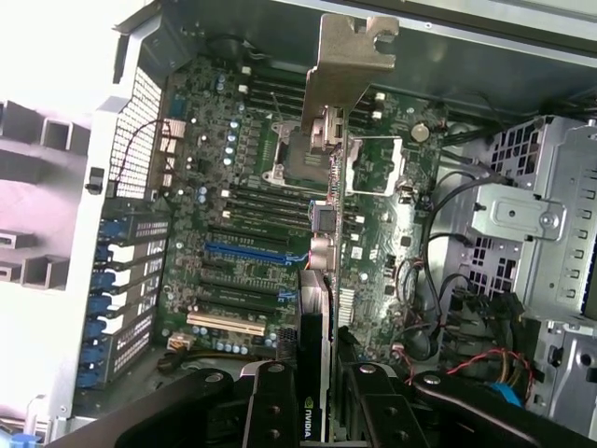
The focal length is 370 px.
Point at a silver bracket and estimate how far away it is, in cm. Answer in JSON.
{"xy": [510, 214], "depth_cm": 33.8}
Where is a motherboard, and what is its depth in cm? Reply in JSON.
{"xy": [243, 177], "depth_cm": 40.8}
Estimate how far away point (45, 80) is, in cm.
41.9
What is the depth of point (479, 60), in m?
0.296
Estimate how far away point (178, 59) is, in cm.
34.0
